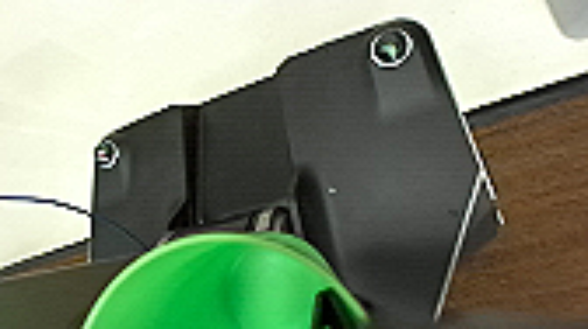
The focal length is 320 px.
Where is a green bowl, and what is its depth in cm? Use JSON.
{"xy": [222, 285], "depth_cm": 16.9}
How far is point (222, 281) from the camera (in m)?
0.168
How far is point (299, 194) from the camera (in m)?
0.412
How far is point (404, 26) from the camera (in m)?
0.434
